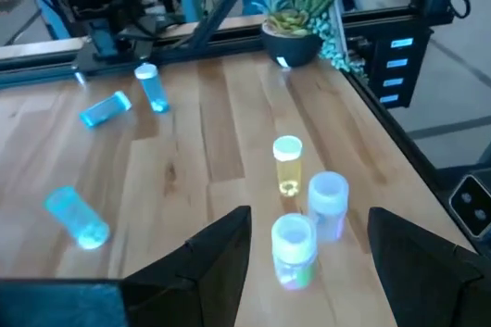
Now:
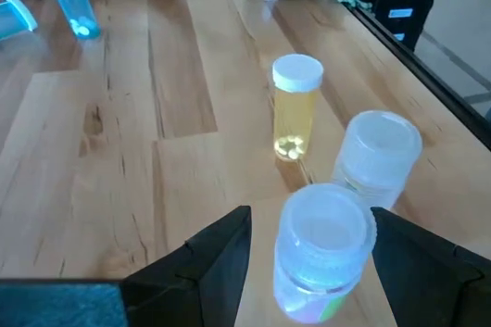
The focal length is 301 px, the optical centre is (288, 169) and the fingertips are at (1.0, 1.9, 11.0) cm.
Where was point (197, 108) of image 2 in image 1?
[232, 162]
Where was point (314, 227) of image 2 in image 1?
[286, 235]
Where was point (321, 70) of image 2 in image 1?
[301, 147]
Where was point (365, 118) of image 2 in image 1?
[319, 177]
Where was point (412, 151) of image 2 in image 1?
[343, 197]
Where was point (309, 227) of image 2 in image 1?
[283, 235]
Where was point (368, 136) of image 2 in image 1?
[319, 188]
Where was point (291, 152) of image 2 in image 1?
[289, 191]
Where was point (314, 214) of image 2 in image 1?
[286, 229]
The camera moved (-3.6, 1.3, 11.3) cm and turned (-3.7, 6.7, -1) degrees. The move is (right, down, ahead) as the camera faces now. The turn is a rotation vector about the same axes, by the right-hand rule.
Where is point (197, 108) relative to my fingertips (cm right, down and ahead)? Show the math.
In image 1: (232, 162)
Lens distortion: small
With the camera's turn undone = (232, 162) rotated by (3.7, -6.7, 1) degrees = (195, 141)
Disparity in y = 141 - 108 = 33 px
Pixels from centre = 141 - 169 = -28 px
Depth = (focal length * move down - pixels from centre * move ahead) / disparity = (301 * 1.3 - (-28) * 11.3) / 33 = (391.3 - (-316.4)) / 33 = 707.7 / 33 = 21.4 cm
Right of the camera = (x - centre x) * depth / focal length = (197 - 288) * 21.4 / 301 = -6.5 cm
Down from the camera = (y - centre y) * depth / focal length = (108 - 169) * 21.4 / 301 = -4.3 cm
Offset = (right, down, depth) - fingertips = (-6.5, -4.3, 21.4) - (1.0, 1.9, 11.0) = (-7.5, -6.2, 10.4) cm
Between the fingers? no
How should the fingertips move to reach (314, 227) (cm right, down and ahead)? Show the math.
In image 1: (286, 235)
Lens distortion: small
With the camera's turn undone = (286, 235) rotated by (3.7, -6.7, 1) degrees = (250, 215)
Disparity in x = 250 - 314 = -64 px
Pixels from centre = 250 - 288 = -38 px
Depth = (focal length * move right - pixels from centre * move ahead) / disparity = (301 * (-3.6) - (-38) * 11.3) / (-64) = (-1083.6 - (-429.4)) / (-64) = -654.2 / (-64) = 10.2 cm
Right of the camera = (x - centre x) * depth / focal length = (314 - 288) * 10.2 / 301 = 0.9 cm
Down from the camera = (y - centre y) * depth / focal length = (227 - 169) * 10.2 / 301 = 2.0 cm
Offset = (right, down, depth) - fingertips = (0.9, 2.0, 10.2) - (1.0, 1.9, 11.0) = (-0.1, 0.1, -0.8) cm
Between the fingers? yes
